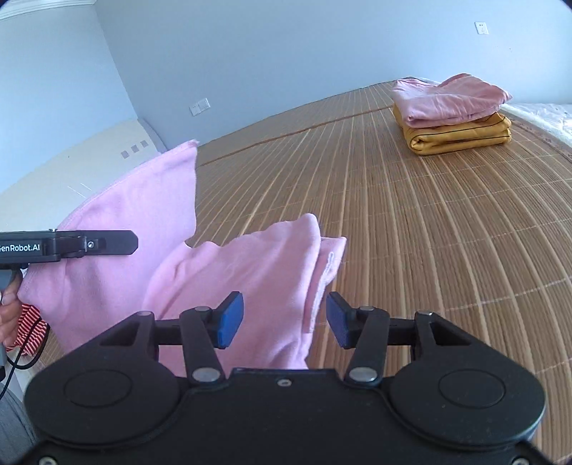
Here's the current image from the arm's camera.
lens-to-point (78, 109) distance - 138 cm.
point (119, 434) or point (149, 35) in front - Point (119, 434).
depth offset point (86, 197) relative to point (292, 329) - 121 cm.
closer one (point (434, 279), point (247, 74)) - Point (434, 279).
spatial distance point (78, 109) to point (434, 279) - 227 cm.
